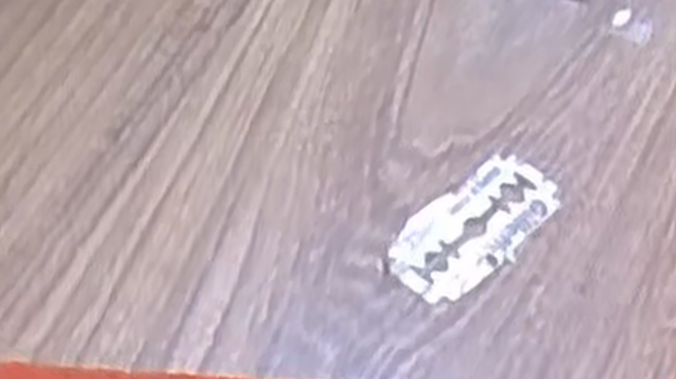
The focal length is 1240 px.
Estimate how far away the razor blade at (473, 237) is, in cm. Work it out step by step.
Edges: (402, 284), (547, 177)
Physical span ≈ 3.9 cm
Span in the image = sqrt((547 - 402)^2 + (284 - 177)^2) = 180 px
Distance from the camera = focal length * physical span / span in the image = 1240 * 3.9 / 180 = 26.9 cm
